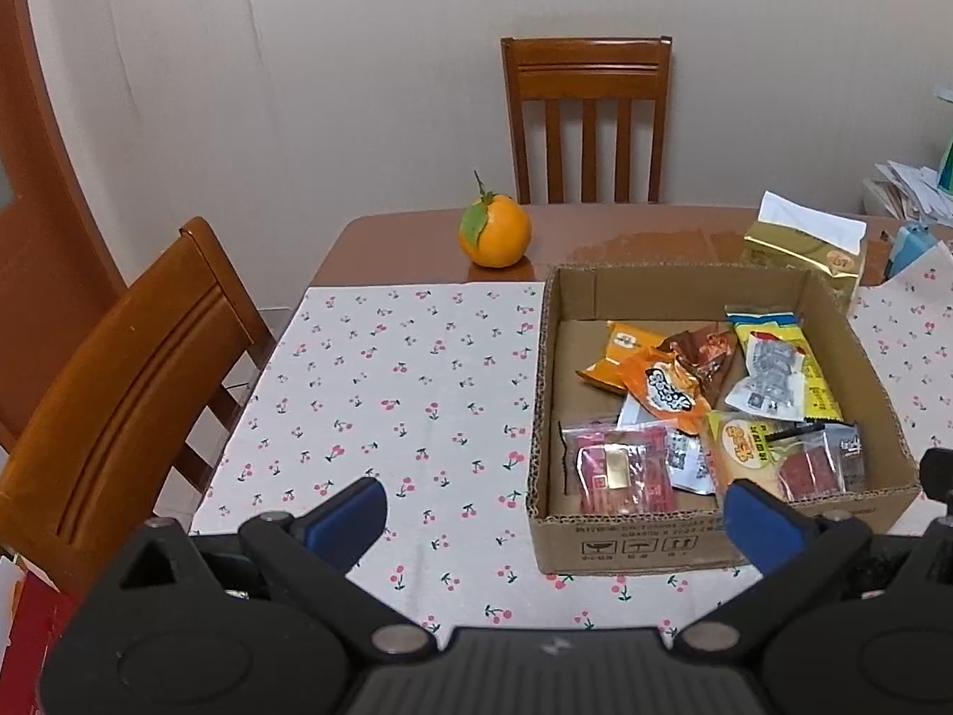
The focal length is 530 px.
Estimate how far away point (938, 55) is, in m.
0.97
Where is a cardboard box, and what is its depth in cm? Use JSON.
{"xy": [669, 299], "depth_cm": 48.1}
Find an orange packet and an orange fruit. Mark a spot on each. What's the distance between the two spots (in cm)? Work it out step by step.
Orange packet: pixel (626, 340), depth ≈ 43.0 cm
Orange fruit: pixel (496, 231), depth ≈ 54.8 cm
Difference in the image plane ≈ 17.0 cm
Depth difference = 54.8 - 43.0 = 11.8 cm
Straight-line distance = √(difference in the image plane² + depth difference²) = √(17.0² + 11.8²) = 20.7 cm
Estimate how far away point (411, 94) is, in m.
1.17
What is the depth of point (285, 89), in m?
1.13
